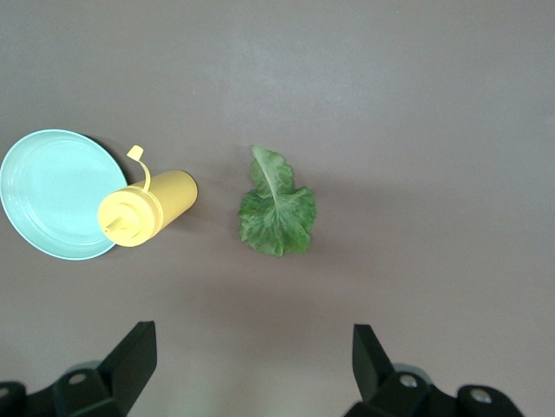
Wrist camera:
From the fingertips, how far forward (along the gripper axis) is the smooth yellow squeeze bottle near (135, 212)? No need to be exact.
Only counting the approach direction, the smooth yellow squeeze bottle near (135, 212) is forward of the fingertip plane by 7 in.

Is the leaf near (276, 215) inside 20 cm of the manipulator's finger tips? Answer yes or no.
no

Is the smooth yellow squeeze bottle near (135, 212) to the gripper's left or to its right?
With respect to the fingers, the smooth yellow squeeze bottle near (135, 212) is located on the left.

